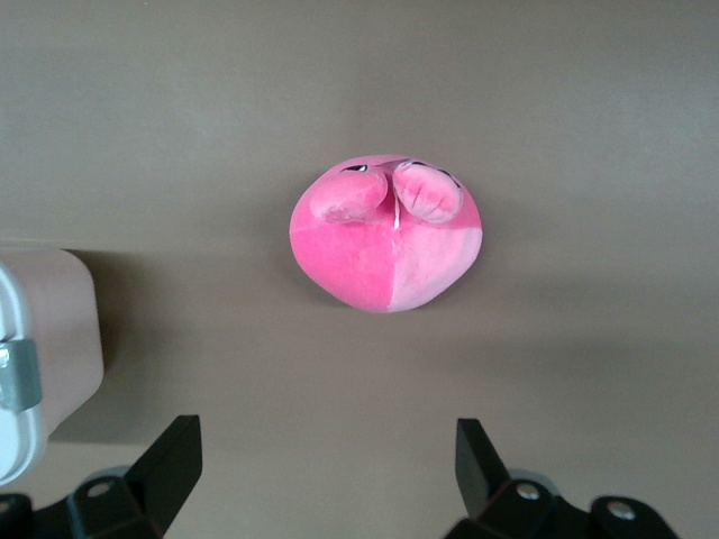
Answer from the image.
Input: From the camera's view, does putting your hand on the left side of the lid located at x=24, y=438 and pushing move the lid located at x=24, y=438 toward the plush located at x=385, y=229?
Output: Yes
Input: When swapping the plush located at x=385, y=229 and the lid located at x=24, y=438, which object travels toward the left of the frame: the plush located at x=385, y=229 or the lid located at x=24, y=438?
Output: The plush
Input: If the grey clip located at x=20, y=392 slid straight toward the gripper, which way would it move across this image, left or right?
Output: Right
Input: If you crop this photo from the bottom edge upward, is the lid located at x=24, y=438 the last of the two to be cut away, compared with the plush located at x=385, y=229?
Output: No
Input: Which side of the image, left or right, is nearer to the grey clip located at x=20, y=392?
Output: Left
